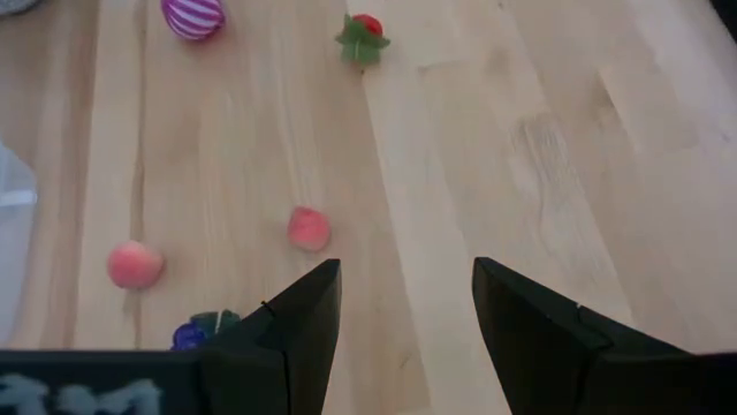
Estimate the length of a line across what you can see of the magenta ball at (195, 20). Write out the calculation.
True span ≈ 4.6 cm
Opposite edges: (166, 20), (223, 20)
Apparent span = 223 − 166 = 57 px
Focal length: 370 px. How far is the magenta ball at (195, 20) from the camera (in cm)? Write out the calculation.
Depth = focal length × true span ÷ apparent span = 370 × 4.6 ÷ 57 = 29.9 cm
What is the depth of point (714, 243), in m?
0.250
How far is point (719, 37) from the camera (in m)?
0.300
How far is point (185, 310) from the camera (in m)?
0.260
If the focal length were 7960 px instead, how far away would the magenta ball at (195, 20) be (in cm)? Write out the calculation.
Depth = focal length × true span ÷ apparent span = 7960 × 4.6 ÷ 57 = 642.4 cm
